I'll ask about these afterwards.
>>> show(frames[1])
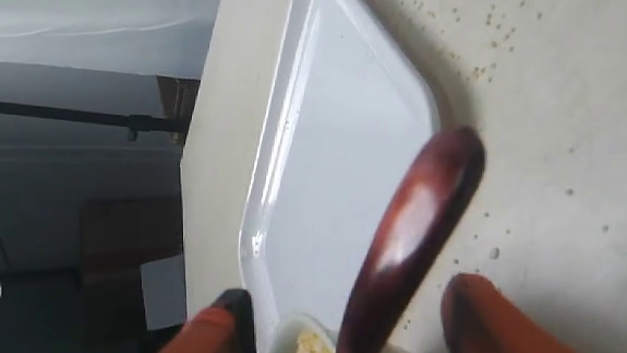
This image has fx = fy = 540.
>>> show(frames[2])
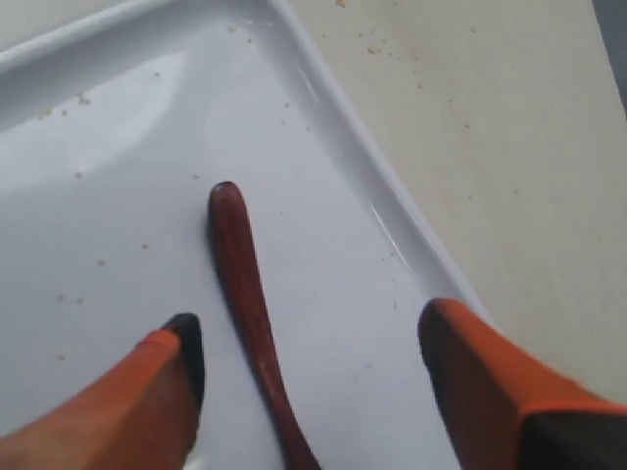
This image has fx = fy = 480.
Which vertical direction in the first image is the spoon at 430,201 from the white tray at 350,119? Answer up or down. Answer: down
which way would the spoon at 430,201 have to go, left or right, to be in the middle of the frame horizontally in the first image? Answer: left
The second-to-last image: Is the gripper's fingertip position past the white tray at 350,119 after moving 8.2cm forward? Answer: No.
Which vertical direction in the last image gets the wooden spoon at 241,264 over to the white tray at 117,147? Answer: up
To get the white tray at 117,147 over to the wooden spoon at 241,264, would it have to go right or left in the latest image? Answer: right
